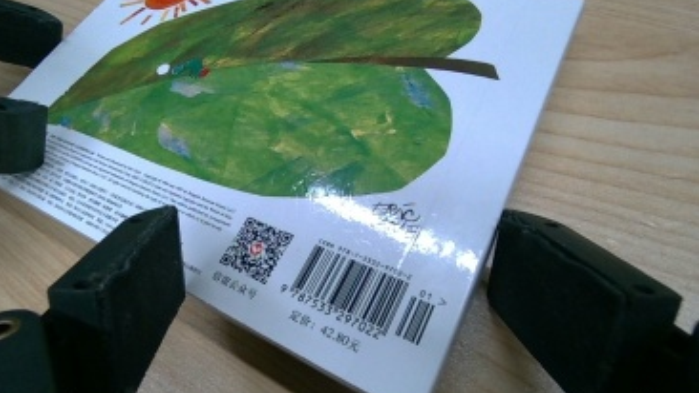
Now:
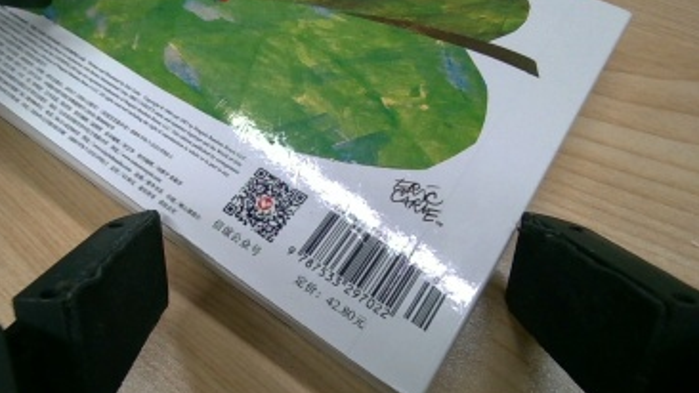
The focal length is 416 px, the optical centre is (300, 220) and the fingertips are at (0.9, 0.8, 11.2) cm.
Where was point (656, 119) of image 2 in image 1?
[602, 102]
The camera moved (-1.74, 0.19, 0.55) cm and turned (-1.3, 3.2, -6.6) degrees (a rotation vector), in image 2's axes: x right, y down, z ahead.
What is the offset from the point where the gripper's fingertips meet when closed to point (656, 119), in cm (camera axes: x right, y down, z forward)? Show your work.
Match in image 1: (602, 102)
Lens distortion: small
Corrected for the turn = (602, 102) rotated by (1.3, -3.2, 6.6) degrees = (581, 130)
Parallax in x = 581 − 656 = -75 px
Pixels from centre = 581 − 300 = 281 px
Depth = (focal length × move right − pixels from centre × move ahead) / parallax = (416 × (-1.74) − 281 × 0.55) / (-75) = (-723.84 − 154.55) / (-75) = -878.39 / (-75) = 11.7 cm
Right of the camera = (x − centre x) × depth / focal length = (656 − 300) × 11.7 / 416 = 10.0 cm
Down from the camera = (y − centre y) × depth / focal length = (119 − 220) × 11.7 / 416 = -2.8 cm
Offset = (right, down, depth) − fingertips = (10.0, -2.8, 11.7) − (0.9, 0.8, 11.2) = (9.1, -3.6, 0.5) cm
If I closed now, would that point be between the fingertips? no
